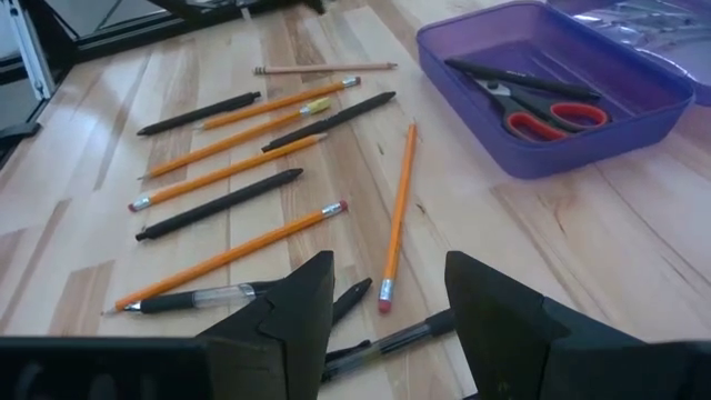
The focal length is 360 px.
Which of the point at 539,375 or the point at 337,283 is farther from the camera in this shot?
the point at 337,283

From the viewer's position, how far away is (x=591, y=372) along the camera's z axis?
50 millimetres

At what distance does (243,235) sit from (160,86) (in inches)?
12.97

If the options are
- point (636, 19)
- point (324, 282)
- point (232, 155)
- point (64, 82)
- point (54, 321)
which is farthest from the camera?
point (64, 82)

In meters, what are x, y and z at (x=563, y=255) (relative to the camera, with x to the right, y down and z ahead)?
(0.127, 0.032, 0.220)

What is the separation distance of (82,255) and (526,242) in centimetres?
33.8

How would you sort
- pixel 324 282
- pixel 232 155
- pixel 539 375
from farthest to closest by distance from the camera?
pixel 232 155, pixel 324 282, pixel 539 375

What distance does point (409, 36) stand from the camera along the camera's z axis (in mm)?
458

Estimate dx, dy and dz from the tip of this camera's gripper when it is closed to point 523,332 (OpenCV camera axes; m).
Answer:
(0.020, 0.005, -0.043)

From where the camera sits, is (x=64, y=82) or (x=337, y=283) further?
(x=64, y=82)

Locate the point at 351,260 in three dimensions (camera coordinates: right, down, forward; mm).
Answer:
(-4, 39, 244)

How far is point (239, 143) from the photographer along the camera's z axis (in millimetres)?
359

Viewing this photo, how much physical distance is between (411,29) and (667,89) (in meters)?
0.29

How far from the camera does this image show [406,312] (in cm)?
21.3

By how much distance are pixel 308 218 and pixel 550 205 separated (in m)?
0.17

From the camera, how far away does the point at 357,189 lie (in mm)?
289

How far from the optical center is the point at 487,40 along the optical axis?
1.294ft

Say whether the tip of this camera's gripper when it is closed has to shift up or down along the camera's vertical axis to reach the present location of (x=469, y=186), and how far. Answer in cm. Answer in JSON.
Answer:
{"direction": "up", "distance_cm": 3.1}

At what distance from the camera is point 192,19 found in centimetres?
60.0

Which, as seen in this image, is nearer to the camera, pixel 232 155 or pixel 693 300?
pixel 693 300

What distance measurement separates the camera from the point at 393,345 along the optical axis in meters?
0.20

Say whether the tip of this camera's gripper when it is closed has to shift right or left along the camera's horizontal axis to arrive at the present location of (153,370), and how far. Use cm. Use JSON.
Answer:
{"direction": "left", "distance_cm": 3.1}

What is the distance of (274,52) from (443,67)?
0.27m

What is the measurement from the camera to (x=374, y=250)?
9.71 inches

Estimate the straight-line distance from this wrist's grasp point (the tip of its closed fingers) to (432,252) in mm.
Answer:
135

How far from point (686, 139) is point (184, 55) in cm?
60.3

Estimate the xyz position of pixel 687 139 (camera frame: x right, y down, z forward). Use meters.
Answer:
(0.245, -0.047, 0.265)
